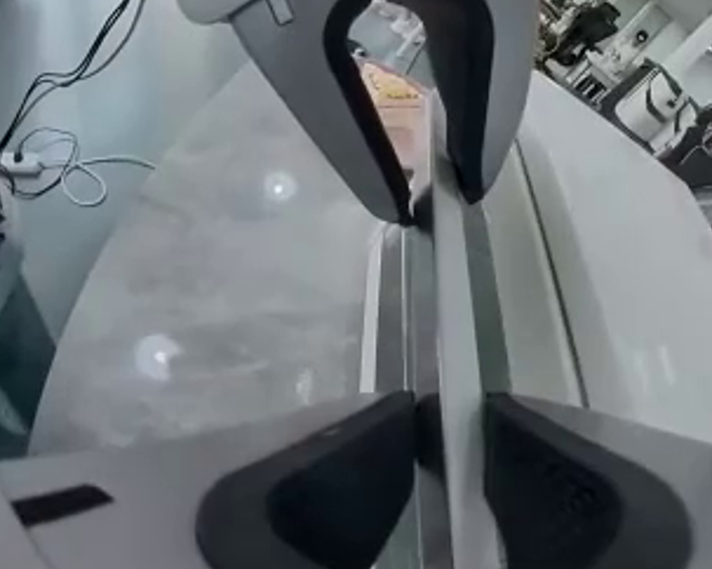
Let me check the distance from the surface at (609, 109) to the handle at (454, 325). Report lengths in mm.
4901
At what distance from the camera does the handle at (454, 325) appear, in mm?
114
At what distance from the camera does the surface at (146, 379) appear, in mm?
277
